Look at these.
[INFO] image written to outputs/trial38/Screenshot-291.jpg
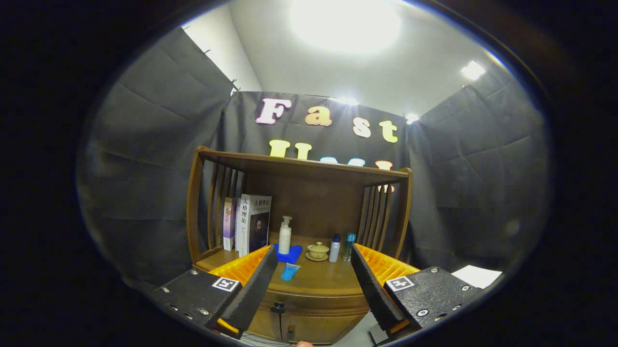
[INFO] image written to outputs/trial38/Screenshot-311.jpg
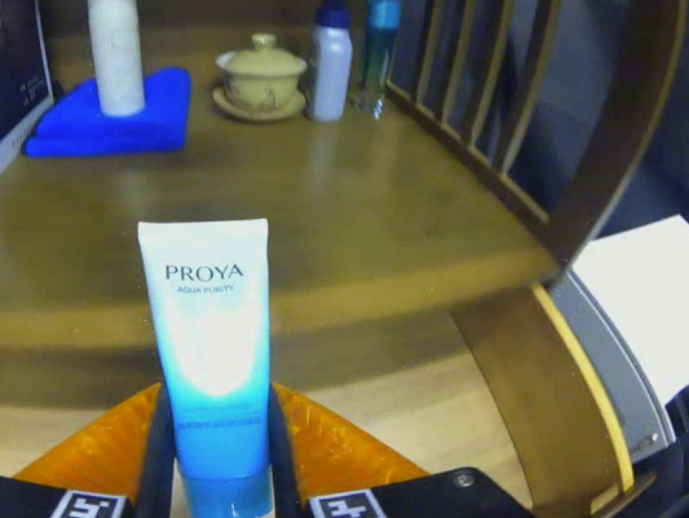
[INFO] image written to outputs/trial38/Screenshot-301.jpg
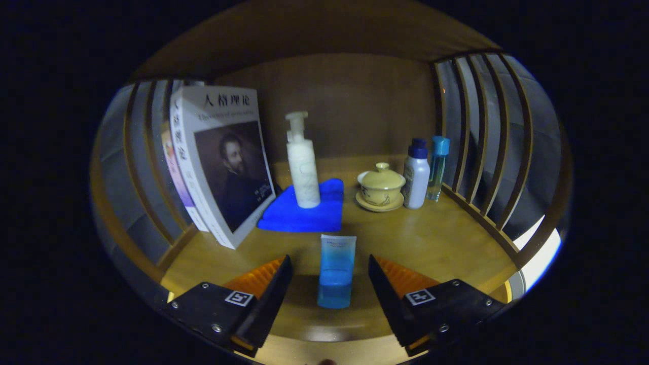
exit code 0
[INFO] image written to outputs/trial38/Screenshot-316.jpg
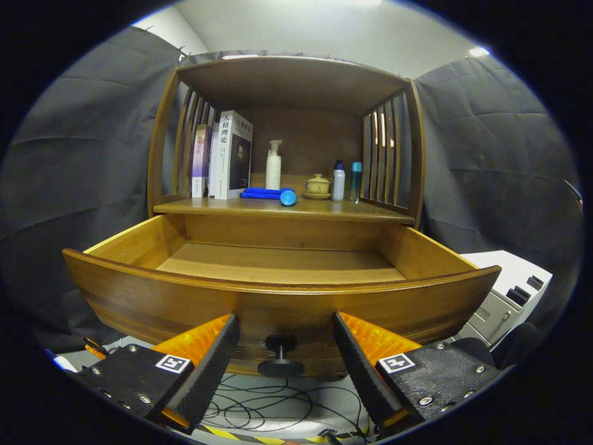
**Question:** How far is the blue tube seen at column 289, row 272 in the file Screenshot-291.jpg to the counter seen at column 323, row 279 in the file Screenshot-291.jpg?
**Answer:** It's about 10.7 centimetres.

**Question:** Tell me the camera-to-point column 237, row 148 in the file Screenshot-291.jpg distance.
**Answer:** The camera is 105.6 centimetres from point column 237, row 148 in the file Screenshot-291.jpg.

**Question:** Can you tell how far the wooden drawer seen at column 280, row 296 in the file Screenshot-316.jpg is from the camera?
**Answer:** Close to 12.5 centimetres.

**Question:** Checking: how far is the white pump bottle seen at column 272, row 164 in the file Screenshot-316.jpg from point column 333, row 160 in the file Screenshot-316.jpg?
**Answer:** Around 23.5 centimetres, point to point.

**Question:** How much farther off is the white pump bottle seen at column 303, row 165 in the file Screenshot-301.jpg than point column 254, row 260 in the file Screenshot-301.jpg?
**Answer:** Just about 6.0 centimetres.

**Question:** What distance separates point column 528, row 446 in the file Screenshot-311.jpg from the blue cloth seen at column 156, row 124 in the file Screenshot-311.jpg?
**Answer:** roughly 43.2 centimetres

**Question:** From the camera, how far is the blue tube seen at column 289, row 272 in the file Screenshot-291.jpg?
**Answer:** Maybe 38.9 centimetres.

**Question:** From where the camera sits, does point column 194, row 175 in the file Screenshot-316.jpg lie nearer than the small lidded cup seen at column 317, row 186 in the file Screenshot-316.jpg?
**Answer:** Yes.

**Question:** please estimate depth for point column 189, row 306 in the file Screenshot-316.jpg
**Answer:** It's about 12.4 centimetres away.

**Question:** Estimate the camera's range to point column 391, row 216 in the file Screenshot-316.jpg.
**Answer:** It's 36.6 centimetres away.

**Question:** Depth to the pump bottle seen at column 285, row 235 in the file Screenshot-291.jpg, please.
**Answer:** Estimated at 54.7 centimetres.

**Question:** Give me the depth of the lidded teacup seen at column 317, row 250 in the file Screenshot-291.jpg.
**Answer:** That's 52.1 centimetres.

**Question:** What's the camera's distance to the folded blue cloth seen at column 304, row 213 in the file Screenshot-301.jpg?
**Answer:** It's 26.0 centimetres away.

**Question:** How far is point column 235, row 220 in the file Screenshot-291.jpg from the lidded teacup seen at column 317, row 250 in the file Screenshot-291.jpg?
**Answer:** ~31.7 centimetres

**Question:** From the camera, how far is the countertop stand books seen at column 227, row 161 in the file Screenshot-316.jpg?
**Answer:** Somewhere near 45.4 centimetres.

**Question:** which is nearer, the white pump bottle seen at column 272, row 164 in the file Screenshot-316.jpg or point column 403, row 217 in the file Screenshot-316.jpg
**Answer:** I'd say point column 403, row 217 in the file Screenshot-316.jpg.

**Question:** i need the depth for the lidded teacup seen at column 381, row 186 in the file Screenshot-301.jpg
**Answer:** Roughly 24.8 centimetres.

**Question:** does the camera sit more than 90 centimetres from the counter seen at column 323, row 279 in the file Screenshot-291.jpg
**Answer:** No.

